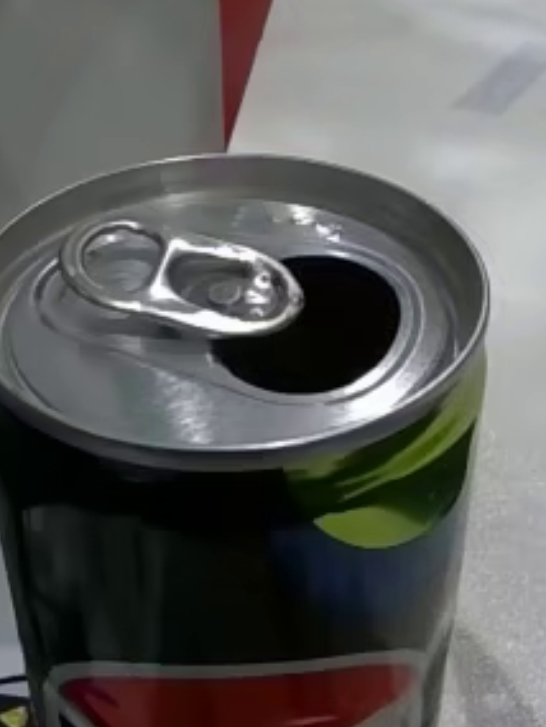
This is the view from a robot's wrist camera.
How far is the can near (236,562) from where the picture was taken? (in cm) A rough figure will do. 9
